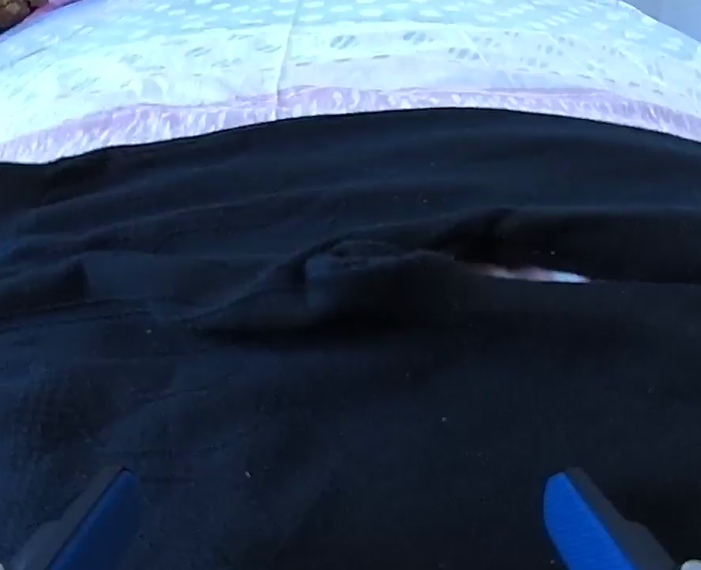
Check if pixel (358,519) is closer to camera than pixel (187,402). Answer yes or no. -> Yes
Report the depth value at pixel (382,227). -> 20.9 cm
Tell me the distance from the viewpoint to pixel (608,473). -> 12.8 cm
pixel (570,444) further than 7 cm from cam
Answer yes or no. -> Yes
How far is pixel (187,86) from me, looking through this camera? -> 37.1 cm
How far is pixel (465,321) from me, looking through this camera? -> 17.7 cm
